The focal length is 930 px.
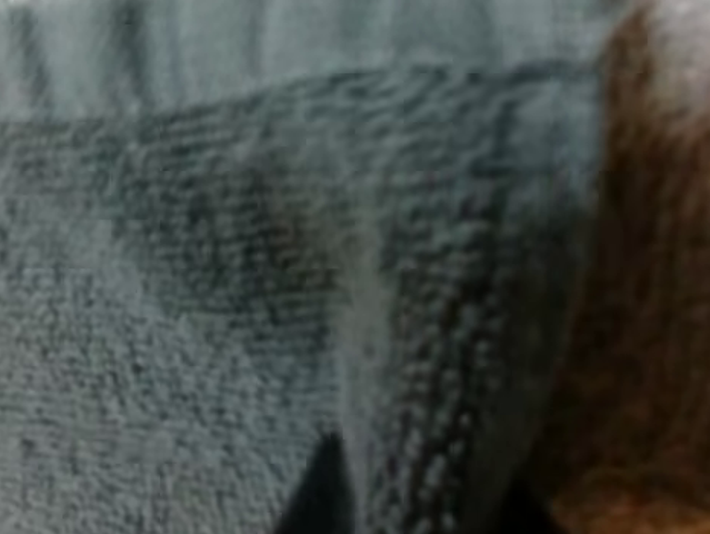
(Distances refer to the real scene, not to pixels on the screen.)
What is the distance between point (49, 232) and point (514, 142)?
0.08m

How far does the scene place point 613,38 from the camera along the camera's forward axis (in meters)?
0.09

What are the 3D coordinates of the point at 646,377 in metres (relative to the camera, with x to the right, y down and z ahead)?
(0.031, 0.012, 0.100)

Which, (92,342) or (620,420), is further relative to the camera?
(92,342)

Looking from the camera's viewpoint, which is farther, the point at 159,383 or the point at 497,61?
the point at 159,383

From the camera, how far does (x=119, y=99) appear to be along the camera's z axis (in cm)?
12.2

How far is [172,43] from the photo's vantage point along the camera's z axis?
0.12 meters

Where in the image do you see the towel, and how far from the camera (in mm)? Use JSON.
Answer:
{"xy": [249, 260], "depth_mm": 121}

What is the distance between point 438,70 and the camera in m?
0.10

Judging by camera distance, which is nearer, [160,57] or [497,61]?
[497,61]

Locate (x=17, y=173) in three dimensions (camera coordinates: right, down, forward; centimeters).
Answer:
(-5.0, -1.4, 13.9)

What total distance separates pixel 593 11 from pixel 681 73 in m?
0.01

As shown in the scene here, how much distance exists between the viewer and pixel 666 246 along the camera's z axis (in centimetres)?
9.3

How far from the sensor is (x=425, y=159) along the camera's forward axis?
9.6cm

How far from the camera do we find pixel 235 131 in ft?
0.37

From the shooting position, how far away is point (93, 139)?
0.417 ft

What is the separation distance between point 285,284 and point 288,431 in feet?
0.08
